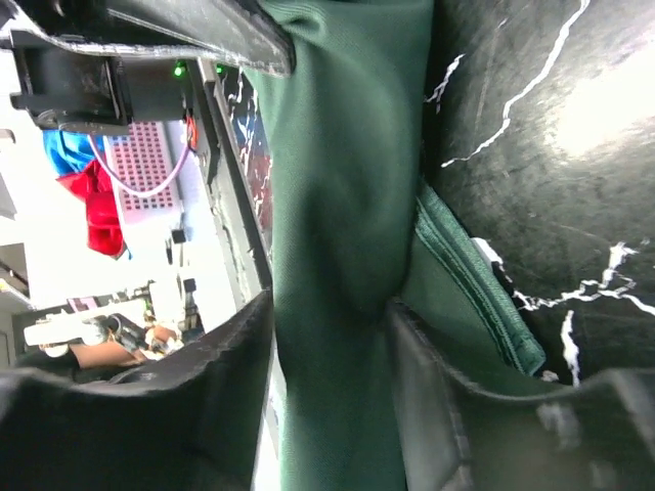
Estimate depth: the point at column 248, row 145.
(A) 29 cm
(B) 58 cm
(C) 21 cm
(D) 41 cm
(A) 29 cm

From this vantage point, how far off is the point at column 236, row 341?
(A) 10 cm
(B) 19 cm
(A) 10 cm

how far away is the point at column 439, row 178 from the point at column 175, row 435
(A) 9 cm
(B) 19 cm
(A) 9 cm

How far is the point at column 295, row 467 located from the point at column 438, row 390?
(A) 16 cm
(B) 4 cm
(C) 8 cm
(C) 8 cm

how far is it the point at column 236, row 341 to the point at column 578, row 46
(A) 51 cm
(B) 17 cm
(C) 10 cm
(D) 29 cm
(C) 10 cm

How much distance separates the camera from the point at column 439, row 178?
(A) 24 cm
(B) 12 cm
(B) 12 cm

